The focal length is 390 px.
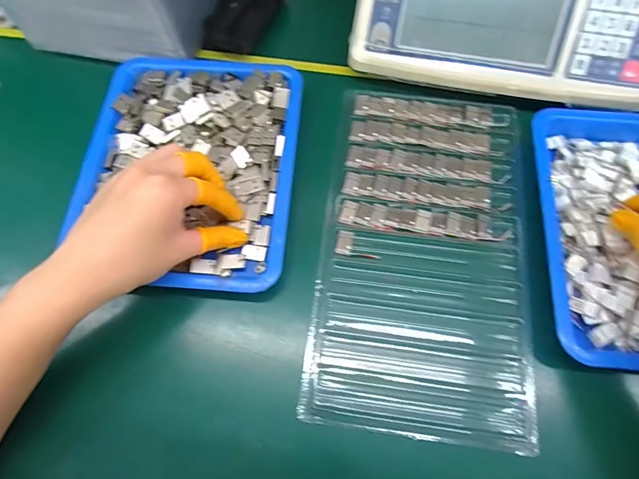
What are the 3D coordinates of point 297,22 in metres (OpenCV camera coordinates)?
(-0.029, -0.288, 0.522)

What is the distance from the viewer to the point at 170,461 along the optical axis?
0.266 m

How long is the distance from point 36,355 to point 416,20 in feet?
1.261

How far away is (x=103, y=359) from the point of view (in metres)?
0.308

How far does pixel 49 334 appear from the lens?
9.32 inches

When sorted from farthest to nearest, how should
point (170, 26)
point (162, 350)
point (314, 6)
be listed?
point (314, 6) > point (170, 26) > point (162, 350)

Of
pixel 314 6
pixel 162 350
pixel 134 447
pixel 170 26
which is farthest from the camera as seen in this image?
pixel 314 6

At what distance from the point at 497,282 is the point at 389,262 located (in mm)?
84

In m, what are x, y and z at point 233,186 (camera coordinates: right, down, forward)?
(-0.074, -0.046, 0.337)

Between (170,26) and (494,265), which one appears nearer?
(494,265)

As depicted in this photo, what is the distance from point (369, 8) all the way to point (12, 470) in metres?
0.447

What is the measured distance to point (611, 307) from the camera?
287mm

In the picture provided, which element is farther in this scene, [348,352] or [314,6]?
[314,6]

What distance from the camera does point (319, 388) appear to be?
0.282 m

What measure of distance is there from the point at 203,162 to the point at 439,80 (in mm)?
230

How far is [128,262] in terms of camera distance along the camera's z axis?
0.245m

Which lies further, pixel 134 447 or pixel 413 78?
pixel 413 78

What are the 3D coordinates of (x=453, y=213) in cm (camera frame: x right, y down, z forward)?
(11.2, -2.2, 32.8)

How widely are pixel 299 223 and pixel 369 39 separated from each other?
178 mm

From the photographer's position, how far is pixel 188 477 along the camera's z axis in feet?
0.859

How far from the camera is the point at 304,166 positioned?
366 mm

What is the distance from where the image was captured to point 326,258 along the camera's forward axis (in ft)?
1.046

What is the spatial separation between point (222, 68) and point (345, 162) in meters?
0.149
